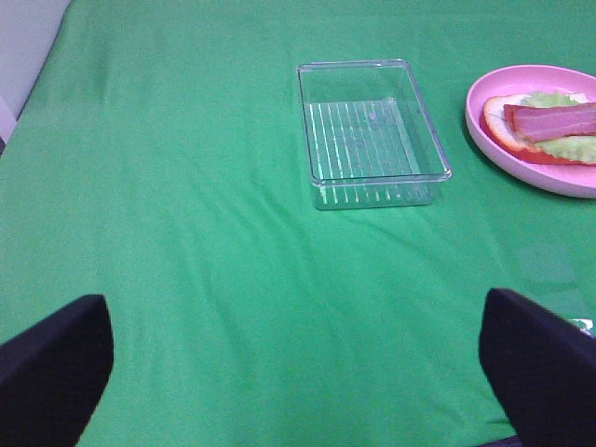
Operator: Range to the spot at pixel (355, 143)? Answer in cm. No need to be exact. Don't use digits.
Robot: Fifty-three centimetres.
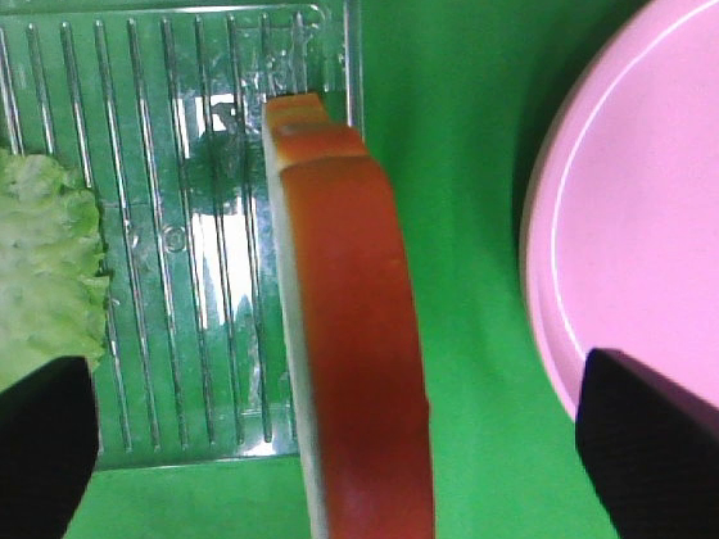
Operator: Range to the spot at pixel (135, 445)? Answer in cm. No need to be exact. Don't use digits.
Robot: Twenty-five centimetres.
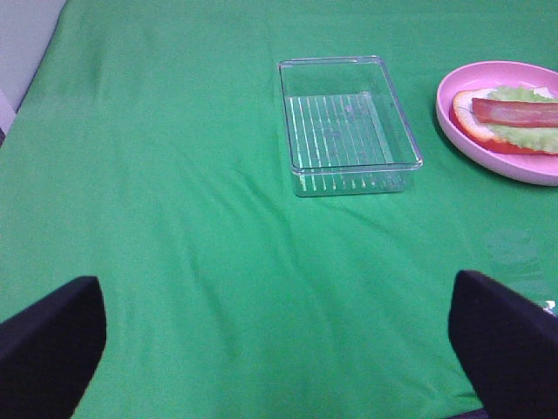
Operator: Range to the spot at pixel (438, 185)? Answer in cm. No need to be exact. Don't use digits.
Robot: Forty-eight centimetres.
